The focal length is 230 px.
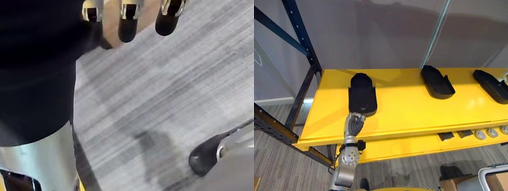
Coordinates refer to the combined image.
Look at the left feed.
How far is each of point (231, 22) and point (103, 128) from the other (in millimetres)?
455

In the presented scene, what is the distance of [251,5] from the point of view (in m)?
0.640

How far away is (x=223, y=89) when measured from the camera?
61.7 cm

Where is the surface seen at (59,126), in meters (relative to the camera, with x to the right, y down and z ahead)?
(-0.017, 0.008, 0.057)

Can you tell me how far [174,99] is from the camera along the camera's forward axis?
2.120 ft

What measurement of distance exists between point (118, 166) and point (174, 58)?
0.342 m

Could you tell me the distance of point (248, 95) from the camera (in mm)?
600

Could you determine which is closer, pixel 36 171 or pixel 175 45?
pixel 36 171

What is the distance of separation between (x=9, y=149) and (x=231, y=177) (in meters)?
0.259

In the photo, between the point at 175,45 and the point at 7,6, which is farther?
the point at 175,45

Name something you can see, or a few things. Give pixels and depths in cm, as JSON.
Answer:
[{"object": "floor", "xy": [220, 37], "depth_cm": 64.5}]

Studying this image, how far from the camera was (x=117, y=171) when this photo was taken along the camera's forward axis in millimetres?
649

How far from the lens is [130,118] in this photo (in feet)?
2.197

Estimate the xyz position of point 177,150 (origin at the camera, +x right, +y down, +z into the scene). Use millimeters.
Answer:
(128, 140, 619)

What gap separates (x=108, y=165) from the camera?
659mm

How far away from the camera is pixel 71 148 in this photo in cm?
6.6

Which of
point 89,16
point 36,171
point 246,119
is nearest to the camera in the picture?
point 36,171

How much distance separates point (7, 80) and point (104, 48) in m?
0.715
